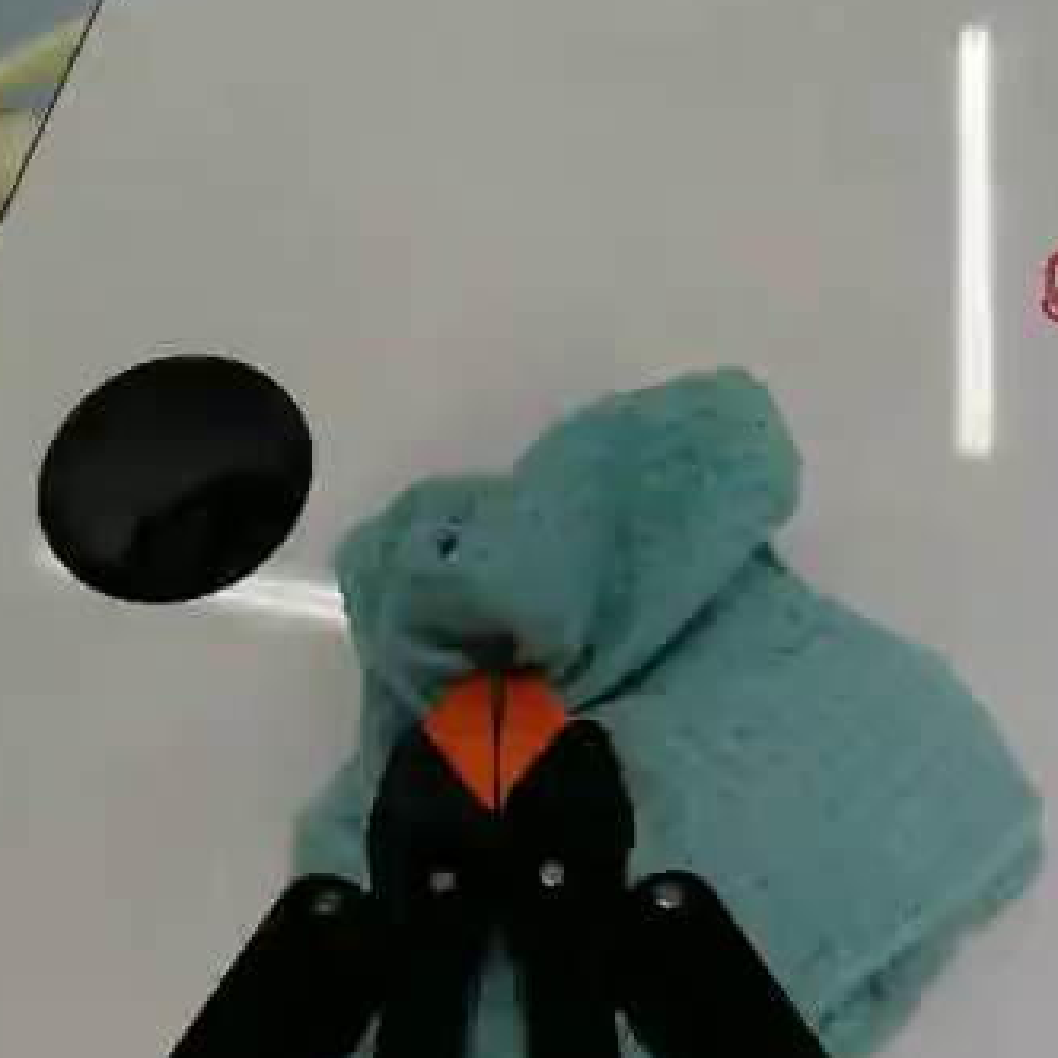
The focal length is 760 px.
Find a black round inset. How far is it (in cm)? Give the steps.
Pixel: (176, 479)
Edges: (39, 479), (310, 479)
Size in the image = 310 - 39 = 271 px
True size ≈ 8.9 cm
Depth = focal length × true size / size in the image = 760 × 8.9 / 271 = 25.0 cm
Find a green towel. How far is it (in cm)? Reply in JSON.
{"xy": [814, 763], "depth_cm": 18.5}
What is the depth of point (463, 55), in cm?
30.6
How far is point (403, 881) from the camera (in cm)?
12.6
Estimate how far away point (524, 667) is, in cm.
15.4
